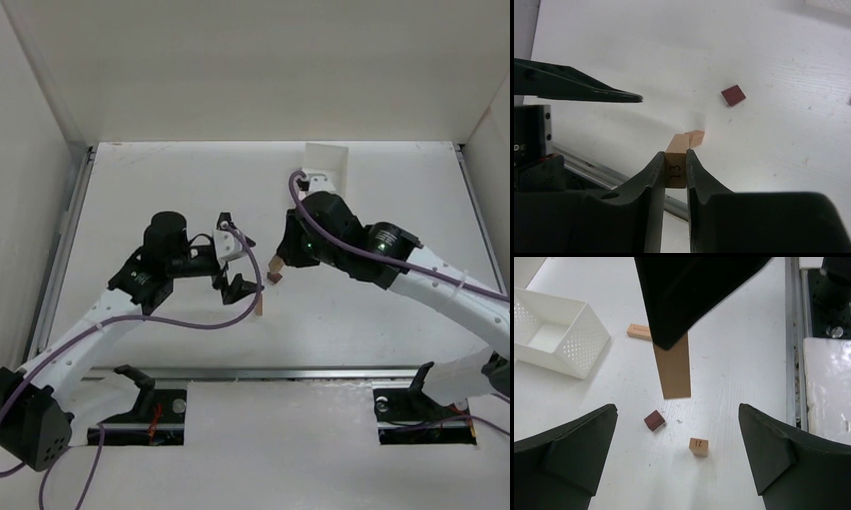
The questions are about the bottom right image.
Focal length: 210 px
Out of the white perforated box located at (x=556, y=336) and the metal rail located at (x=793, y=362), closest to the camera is the metal rail.
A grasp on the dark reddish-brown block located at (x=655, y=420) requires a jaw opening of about 3 centimetres.
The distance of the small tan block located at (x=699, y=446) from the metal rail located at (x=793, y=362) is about 26 centimetres.
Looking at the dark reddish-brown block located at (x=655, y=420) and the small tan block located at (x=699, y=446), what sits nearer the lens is the small tan block.
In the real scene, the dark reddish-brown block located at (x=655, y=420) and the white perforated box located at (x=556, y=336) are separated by 33 centimetres, point to point.
